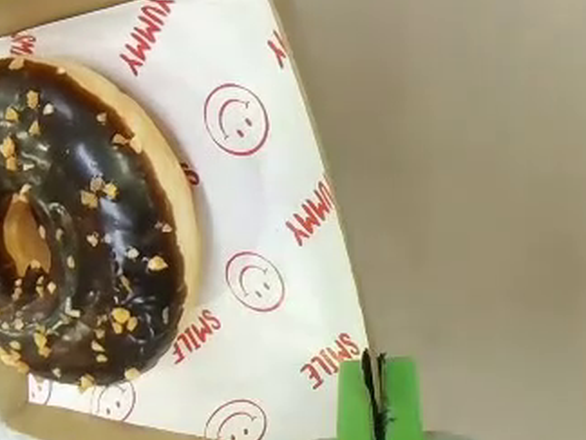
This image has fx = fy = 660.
Pixel <436, 357> — depth?
A: 44.1 cm
B: 20.2 cm
Answer: A
How far is pixel <536, 261> from where the picture was taken?
A: 21.0 cm
B: 41.9 cm
Answer: B
Estimate the camera's range to pixel <404, 167>.
A: 110.3 cm
B: 183.4 cm
C: 66.4 cm
D: 39.9 cm
Answer: D
How long would a straight line from pixel <436, 357> to pixel <458, 326> be?
A: 4.0 cm
B: 2.7 cm
Answer: B
Can you tell how far pixel <458, 326> is from the camera?
A: 43.4 cm
B: 25.2 cm
Answer: A
